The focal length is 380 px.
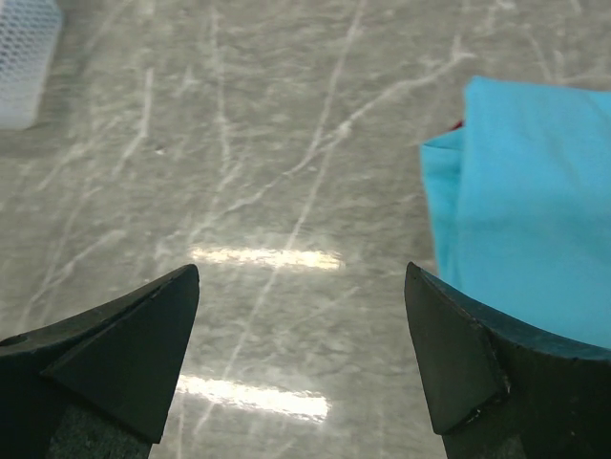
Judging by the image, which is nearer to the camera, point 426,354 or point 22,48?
point 426,354

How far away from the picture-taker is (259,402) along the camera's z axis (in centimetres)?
36.9

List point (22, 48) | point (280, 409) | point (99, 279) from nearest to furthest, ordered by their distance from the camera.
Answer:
point (280, 409), point (99, 279), point (22, 48)

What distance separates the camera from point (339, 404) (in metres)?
0.35

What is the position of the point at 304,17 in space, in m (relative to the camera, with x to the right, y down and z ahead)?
(-0.011, -0.252, 0.448)

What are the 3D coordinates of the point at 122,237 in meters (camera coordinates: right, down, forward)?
(-0.233, 0.012, 0.456)

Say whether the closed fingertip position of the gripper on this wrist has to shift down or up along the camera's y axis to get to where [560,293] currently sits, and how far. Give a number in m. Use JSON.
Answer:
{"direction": "down", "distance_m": 0.021}

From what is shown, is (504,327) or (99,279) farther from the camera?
(99,279)

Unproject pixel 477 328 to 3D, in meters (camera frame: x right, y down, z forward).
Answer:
(0.037, 0.023, 0.084)

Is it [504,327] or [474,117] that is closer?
[504,327]

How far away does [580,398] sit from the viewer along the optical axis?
0.05m

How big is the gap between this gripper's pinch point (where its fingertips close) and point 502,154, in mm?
178

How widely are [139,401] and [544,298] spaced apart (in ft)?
0.74

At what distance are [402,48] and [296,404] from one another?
38.3cm

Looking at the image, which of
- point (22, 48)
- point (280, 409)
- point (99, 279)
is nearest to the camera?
point (280, 409)

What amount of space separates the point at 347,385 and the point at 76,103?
0.52 metres

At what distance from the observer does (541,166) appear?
9.48 inches

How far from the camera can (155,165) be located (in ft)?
1.52

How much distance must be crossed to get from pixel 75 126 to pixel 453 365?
1.925 feet

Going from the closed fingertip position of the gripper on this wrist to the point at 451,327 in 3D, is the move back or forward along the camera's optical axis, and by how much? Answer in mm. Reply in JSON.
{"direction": "back", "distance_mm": 52}

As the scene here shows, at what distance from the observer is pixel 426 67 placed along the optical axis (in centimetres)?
39.2

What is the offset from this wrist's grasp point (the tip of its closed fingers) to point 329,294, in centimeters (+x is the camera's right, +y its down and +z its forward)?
(2.2, 4.7, 22.2)

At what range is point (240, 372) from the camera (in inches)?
15.00

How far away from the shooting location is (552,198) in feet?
0.78

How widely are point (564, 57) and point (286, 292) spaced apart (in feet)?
1.16

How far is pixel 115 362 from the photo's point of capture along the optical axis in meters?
0.09

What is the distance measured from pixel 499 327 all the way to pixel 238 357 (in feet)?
1.12
